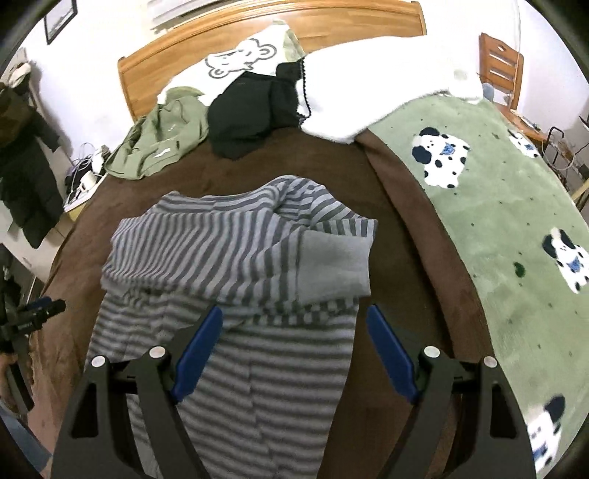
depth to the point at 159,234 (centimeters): 33.5
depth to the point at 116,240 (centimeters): 34.2
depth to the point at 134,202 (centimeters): 49.9
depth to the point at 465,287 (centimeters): 17.3
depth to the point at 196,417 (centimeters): 19.4
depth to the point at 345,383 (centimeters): 20.0
